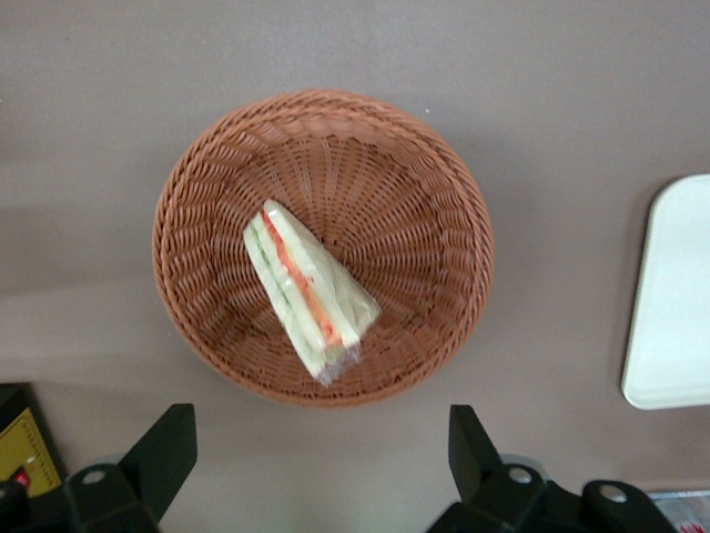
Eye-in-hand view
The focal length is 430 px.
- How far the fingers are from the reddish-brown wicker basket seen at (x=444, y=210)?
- Roughly 0.256m
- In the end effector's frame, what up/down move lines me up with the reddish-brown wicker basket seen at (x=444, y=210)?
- Up by 0.070m
